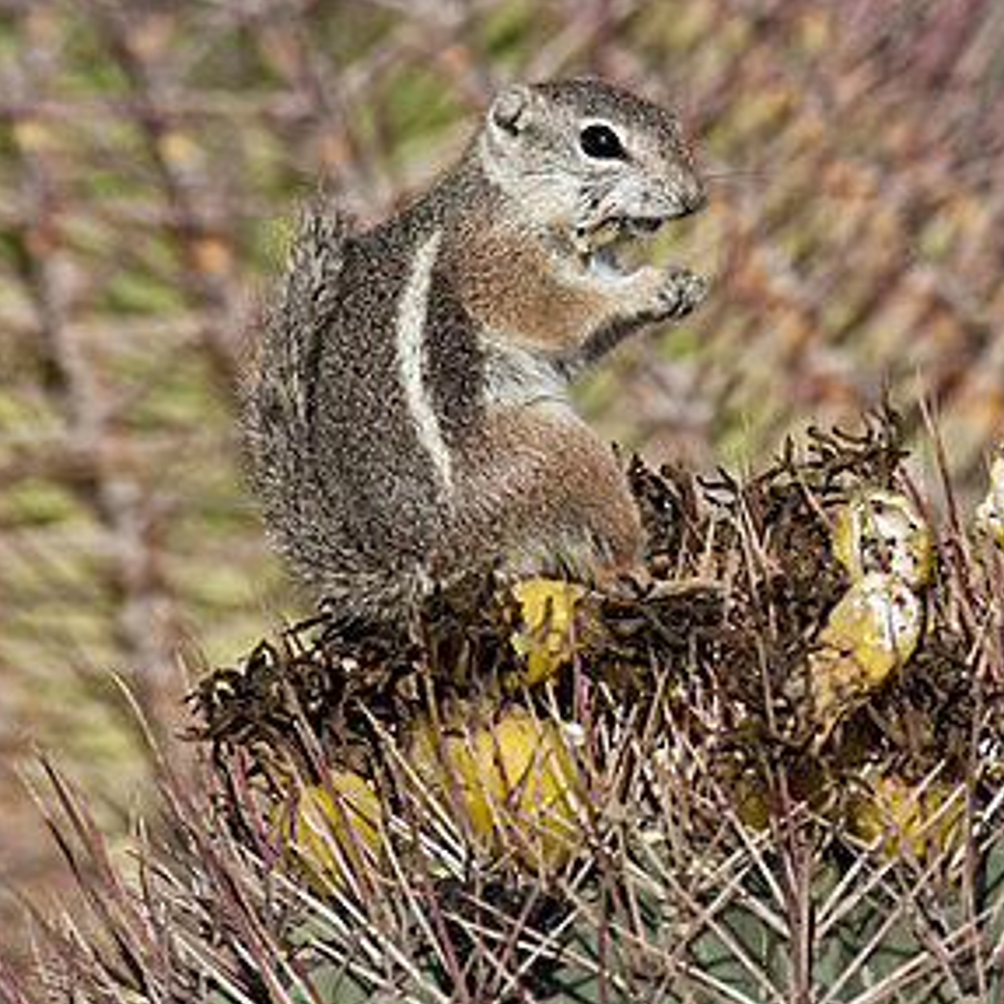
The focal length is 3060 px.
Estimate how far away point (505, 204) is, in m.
0.560
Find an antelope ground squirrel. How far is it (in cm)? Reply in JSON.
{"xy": [467, 362], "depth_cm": 54.6}
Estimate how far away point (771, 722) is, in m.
0.493
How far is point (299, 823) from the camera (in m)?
0.522
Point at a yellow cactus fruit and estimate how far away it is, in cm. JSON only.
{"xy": [858, 648], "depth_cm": 51.1}
